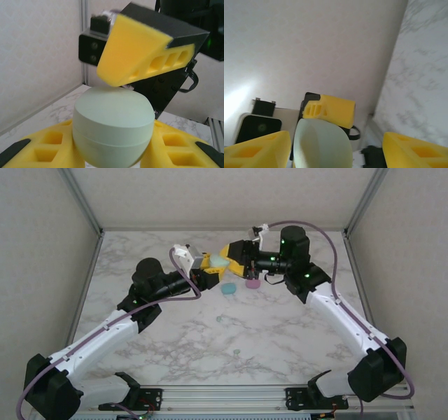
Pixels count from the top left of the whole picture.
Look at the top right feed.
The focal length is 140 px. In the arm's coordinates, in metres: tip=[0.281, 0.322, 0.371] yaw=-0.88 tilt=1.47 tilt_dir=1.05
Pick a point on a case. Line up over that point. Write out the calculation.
Case: at (322, 143)
Where the gripper would land: (336, 137)
Gap right in the picture ≈ 0.010 m (measured parallel to the ground, though from here the point appears left of the landing spot)
Gap up in the picture ≈ -0.008 m
Picture right, in the arm's axes = (cos(yaw), sin(yaw)) = (cos(-0.88), sin(-0.88)) = (0.637, -0.771)
Picture up, in the arm's axes = (-sin(yaw), cos(yaw)) = (0.771, 0.637)
Move = gap right × picture right + gap up × picture up = 0.010 × (0.637, -0.771) + (-0.008) × (0.771, 0.637) = (0.000, -0.013) m
Target = tip + move = (0.281, 0.322) + (0.000, -0.013) = (0.281, 0.309) m
Length of the move = √(0.000² + (-0.013)²) = 0.013 m
Lined up before moving (within 0.02 m)? 0.013 < 0.02, so yes
